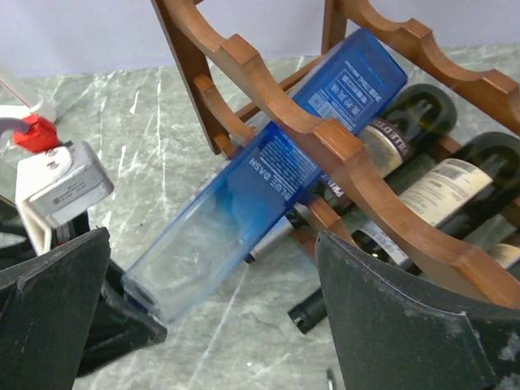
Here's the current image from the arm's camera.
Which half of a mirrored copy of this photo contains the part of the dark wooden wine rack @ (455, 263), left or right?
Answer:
left
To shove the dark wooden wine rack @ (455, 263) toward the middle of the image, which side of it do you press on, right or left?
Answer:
right
